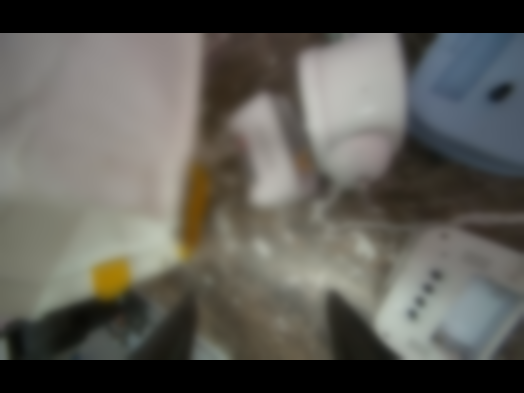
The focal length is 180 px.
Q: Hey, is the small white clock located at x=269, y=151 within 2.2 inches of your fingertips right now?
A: No.
